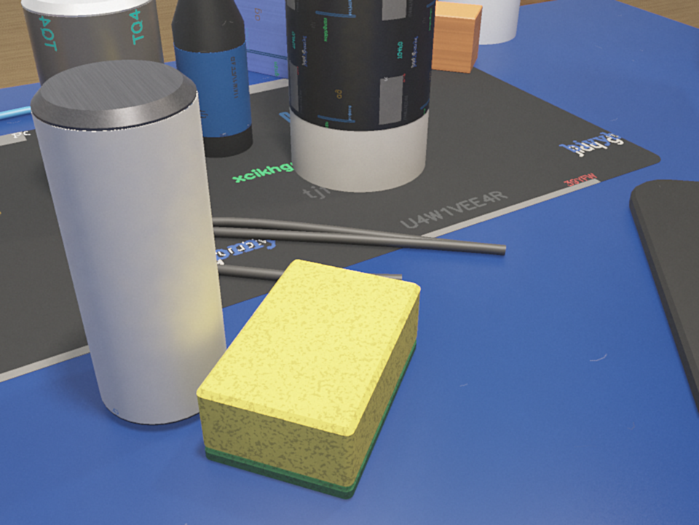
From where the picture was taken, the block near (456,36) is about 62.0 centimetres away.
The surface at (194,351) and the can near (135,230) differ in depth, and the closer of them is the can near (135,230).
The distance from the can near (135,230) to the block near (456,36) is 43.9 centimetres.
The direct distance between the surface at (194,351) and the sponge near (312,378) works out to 4.7 centimetres.
The distance from the camera to the surface at (28,170) is 48.6 centimetres.
The direct distance between the surface at (135,360) and the surface at (119,454) works out to 4.1 centimetres.
distance from the surface at (28,170) to the surface at (335,428) is roughly 32.6 centimetres
The sponge near (312,378) appears at a camera distance of 27.5 centimetres.
